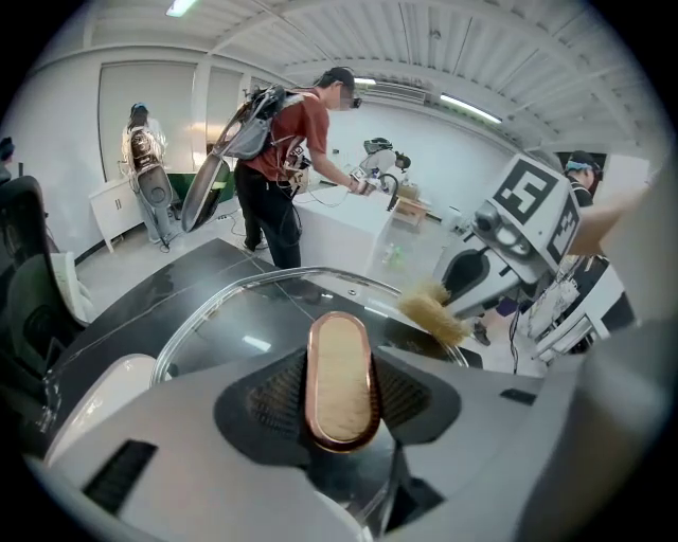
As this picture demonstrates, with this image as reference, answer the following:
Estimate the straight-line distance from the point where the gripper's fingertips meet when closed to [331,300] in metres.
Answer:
0.095

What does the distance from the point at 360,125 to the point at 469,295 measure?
480.1cm

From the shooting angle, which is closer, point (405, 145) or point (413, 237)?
point (413, 237)

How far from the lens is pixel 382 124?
2.985 m

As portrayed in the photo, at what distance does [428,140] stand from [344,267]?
4.056m

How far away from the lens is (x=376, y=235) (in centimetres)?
88.2

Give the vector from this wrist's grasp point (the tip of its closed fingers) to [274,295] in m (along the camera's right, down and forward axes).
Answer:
(-0.086, -0.021, 0.081)

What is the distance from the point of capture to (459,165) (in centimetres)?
282.4

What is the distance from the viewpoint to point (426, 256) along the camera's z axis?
203.5 centimetres

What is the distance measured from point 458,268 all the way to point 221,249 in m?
0.357

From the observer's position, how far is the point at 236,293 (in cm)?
17.9

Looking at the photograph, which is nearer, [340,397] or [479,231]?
[340,397]

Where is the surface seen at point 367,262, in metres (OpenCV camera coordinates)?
(0.191, -0.049, 0.994)

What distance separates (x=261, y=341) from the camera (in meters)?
0.148

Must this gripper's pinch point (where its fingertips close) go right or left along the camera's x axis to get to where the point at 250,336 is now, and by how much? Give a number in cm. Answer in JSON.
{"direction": "left", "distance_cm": 9.9}

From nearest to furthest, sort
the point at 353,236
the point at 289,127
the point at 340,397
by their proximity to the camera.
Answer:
the point at 340,397
the point at 289,127
the point at 353,236

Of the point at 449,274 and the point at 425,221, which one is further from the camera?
the point at 425,221

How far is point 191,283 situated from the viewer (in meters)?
0.176

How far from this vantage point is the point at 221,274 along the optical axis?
20.0cm

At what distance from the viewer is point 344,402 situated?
0.244 feet

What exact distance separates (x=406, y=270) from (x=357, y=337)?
5.678ft

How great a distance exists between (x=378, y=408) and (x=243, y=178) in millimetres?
1003

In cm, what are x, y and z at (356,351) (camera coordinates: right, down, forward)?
(1.3, 5.4, 9.7)

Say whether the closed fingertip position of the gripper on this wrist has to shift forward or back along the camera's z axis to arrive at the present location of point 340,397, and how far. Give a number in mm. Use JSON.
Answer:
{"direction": "back", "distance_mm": 34}

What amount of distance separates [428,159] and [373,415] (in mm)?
4577

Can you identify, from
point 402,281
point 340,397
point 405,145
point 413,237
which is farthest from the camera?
point 405,145

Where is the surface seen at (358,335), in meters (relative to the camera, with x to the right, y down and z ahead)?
(0.015, 0.045, 0.105)
